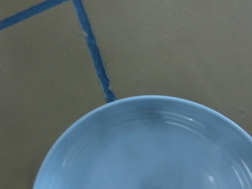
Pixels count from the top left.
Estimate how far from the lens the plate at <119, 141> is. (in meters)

Around 0.171m.

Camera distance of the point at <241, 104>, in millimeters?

The camera is 165mm from the point at <241, 104>.

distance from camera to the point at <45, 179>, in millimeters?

Maybe 161mm.

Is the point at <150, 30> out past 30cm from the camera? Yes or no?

No.

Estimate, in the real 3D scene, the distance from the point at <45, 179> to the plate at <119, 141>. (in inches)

I'd say 2.7in.

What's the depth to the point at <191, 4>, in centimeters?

The point at <191, 4> sits about 17.9cm away.

